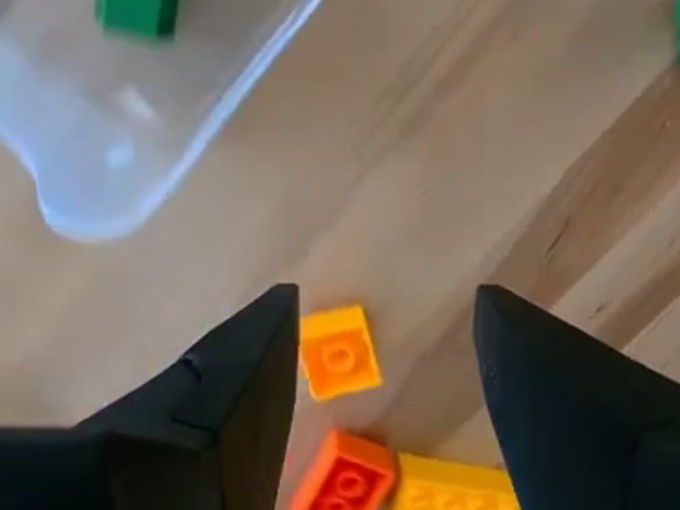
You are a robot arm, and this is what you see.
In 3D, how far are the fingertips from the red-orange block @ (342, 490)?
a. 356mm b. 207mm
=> b
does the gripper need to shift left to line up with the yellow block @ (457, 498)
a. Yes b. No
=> b
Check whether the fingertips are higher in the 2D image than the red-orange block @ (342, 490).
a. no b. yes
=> b
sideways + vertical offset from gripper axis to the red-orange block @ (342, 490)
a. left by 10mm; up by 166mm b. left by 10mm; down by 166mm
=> b
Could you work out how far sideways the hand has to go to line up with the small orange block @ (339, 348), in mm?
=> left by 12mm
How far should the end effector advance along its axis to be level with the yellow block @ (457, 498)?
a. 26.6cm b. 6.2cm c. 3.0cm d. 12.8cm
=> d
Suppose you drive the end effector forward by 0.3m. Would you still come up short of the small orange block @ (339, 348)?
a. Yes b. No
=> b
